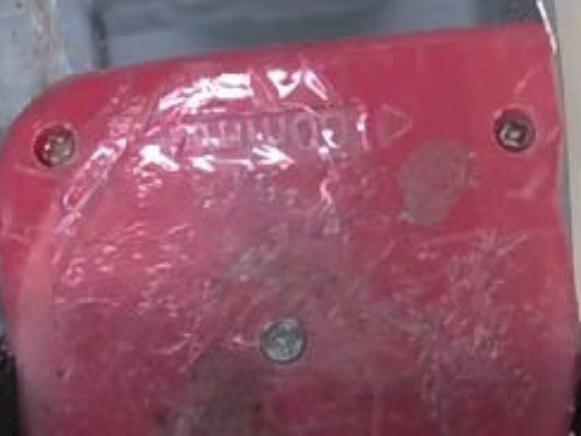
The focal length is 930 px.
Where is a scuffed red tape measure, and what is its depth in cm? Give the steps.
Position in the image: (289, 306)
Edges: (17, 363), (576, 306)
Apparent size = sqrt((576 - 17)**2 + (363 - 306)**2) = 562 px
Physical size ~ 5.5 cm
Distance = focal length * physical size / apparent size = 930 * 5.5 / 562 = 9.1 cm
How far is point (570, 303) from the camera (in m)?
0.090
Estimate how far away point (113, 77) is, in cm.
9.2
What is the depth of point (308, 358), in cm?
9.0
